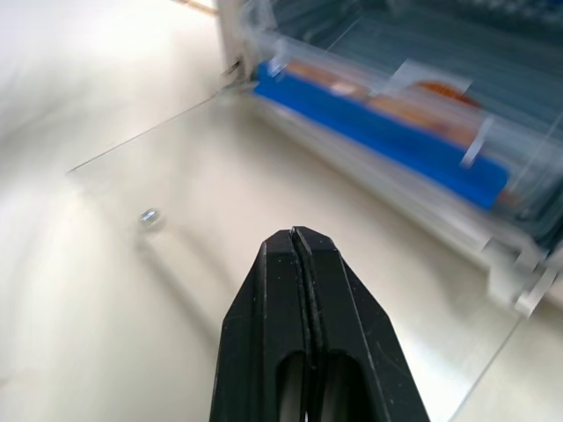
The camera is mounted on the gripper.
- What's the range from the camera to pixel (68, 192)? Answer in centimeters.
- About 26.5 cm
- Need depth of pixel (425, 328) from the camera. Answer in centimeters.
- About 17.8 cm
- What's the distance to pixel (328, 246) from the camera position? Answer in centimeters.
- About 7.7 cm
